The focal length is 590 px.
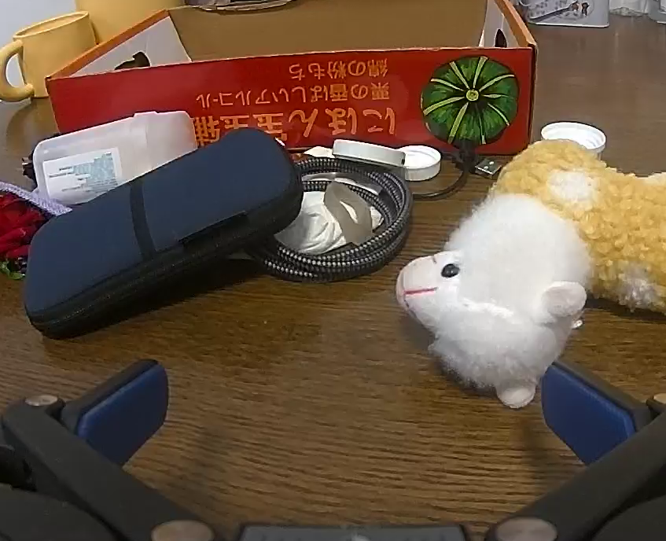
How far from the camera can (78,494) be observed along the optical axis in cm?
6.6

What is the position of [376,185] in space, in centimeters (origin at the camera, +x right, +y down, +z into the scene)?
(2.3, -4.6, 31.7)

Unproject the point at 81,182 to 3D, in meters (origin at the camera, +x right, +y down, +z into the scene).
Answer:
(-0.142, -0.047, 0.307)

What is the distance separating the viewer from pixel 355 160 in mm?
306

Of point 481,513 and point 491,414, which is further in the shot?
point 491,414

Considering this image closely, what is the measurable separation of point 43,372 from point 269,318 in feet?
0.34

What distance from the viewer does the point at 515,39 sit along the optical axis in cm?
35.4

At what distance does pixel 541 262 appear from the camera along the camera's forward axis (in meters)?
0.19

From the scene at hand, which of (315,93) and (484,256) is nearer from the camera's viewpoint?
(484,256)

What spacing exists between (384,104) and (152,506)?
31.0cm

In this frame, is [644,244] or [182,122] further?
[182,122]

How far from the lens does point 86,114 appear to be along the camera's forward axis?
1.230ft

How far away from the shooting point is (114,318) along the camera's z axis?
10.36 inches

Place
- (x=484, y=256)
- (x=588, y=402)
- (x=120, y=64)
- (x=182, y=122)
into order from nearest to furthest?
(x=588, y=402), (x=484, y=256), (x=182, y=122), (x=120, y=64)

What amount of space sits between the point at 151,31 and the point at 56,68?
151 millimetres

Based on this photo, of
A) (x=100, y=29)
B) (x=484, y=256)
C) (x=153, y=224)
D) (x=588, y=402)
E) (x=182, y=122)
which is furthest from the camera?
(x=100, y=29)

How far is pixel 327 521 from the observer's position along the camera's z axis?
172 millimetres

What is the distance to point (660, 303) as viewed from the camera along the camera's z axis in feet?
0.68

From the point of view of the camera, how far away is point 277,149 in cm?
26.9

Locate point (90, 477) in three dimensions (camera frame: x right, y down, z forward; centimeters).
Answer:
(-3.2, 2.8, 7.0)

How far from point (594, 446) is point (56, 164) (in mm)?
306

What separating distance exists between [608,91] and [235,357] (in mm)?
385

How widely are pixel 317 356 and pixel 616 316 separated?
12.6cm
